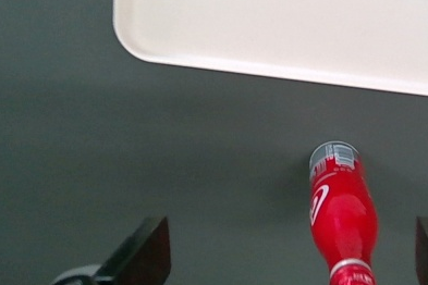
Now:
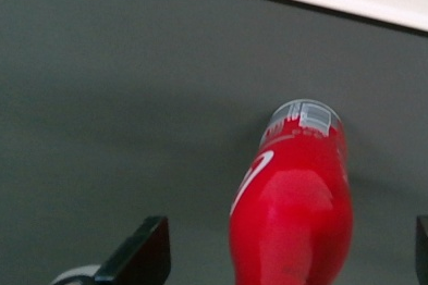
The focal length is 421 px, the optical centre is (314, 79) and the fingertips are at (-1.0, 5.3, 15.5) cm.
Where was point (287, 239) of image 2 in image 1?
[348, 235]
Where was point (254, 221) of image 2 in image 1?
[328, 227]
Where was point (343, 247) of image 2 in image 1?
[375, 235]
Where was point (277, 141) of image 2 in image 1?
[326, 177]
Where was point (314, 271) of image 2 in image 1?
[364, 248]
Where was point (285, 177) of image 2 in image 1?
[338, 200]
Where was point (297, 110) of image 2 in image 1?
[331, 151]
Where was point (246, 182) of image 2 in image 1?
[317, 206]
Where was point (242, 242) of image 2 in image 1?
[324, 240]
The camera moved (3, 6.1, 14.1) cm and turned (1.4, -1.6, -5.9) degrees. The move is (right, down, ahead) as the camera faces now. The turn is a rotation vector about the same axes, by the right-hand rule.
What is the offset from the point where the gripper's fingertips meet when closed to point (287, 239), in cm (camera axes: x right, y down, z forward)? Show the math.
Same point in image 1: (348, 235)
Lens distortion: small
With the camera's turn undone = (348, 235) rotated by (-1.4, 1.6, 5.9) degrees = (343, 250)
Parallax in x = 343 - 287 = 56 px
Pixels from centre = 343 - 314 = 29 px
Depth = (focal length * move right - pixels from centre * move ahead) / parallax = (421 * 3 - 29 * 14.1) / 56 = (1263 - 408.9) / 56 = 854.1 / 56 = 15.3 cm
Right of the camera = (x - centre x) * depth / focal length = (287 - 314) * 15.3 / 421 = -1.0 cm
Down from the camera = (y - centre y) * depth / focal length = (239 - 79) * 15.3 / 421 = 5.8 cm
Offset = (right, down, depth) - fingertips = (-1.0, 5.8, 15.3) - (-1.0, 5.3, 15.5) = (0.0, 0.5, -0.2) cm
Between the fingers? yes
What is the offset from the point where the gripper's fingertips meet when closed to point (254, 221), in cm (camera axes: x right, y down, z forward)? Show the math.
Same point in image 1: (328, 227)
Lens distortion: small
With the camera's turn undone = (328, 227) rotated by (-1.4, 1.6, 5.9) degrees = (324, 240)
Parallax in x = 324 - 254 = 70 px
Pixels from centre = 324 - 314 = 10 px
Depth = (focal length * move right - pixels from centre * move ahead) / parallax = (421 * 3 - 10 * 14.1) / 70 = (1263 - 141) / 70 = 1122 / 70 = 16.0 cm
Right of the camera = (x - centre x) * depth / focal length = (254 - 314) * 16.0 / 421 = -2.3 cm
Down from the camera = (y - centre y) * depth / focal length = (221 - 79) * 16.0 / 421 = 5.4 cm
Offset = (right, down, depth) - fingertips = (-2.3, 5.4, 16.0) - (-1.0, 5.3, 15.5) = (-1.3, 0.1, 0.5) cm
Between the fingers? yes
